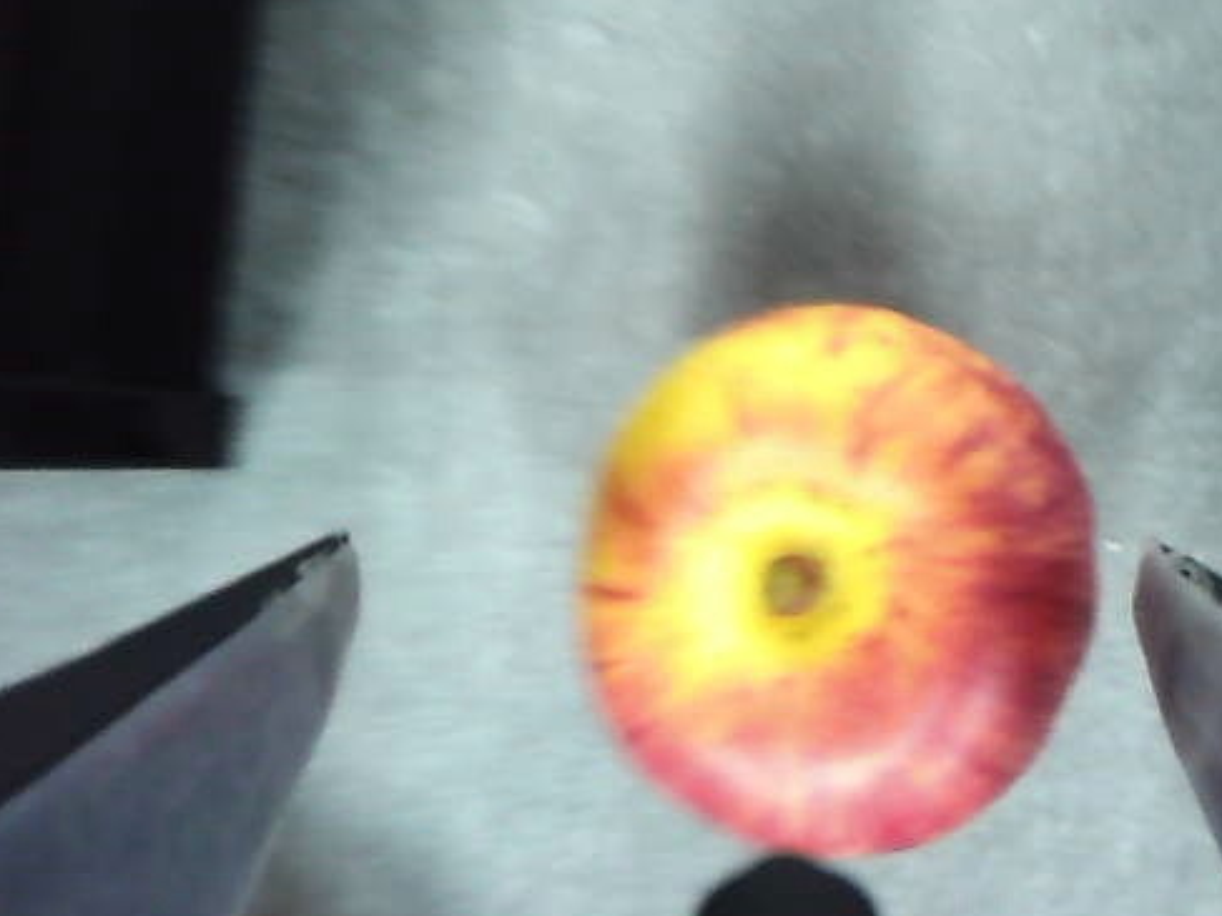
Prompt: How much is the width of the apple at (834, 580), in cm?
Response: 6.5 cm wide.

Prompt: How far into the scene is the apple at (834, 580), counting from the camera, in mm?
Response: About 139 mm.

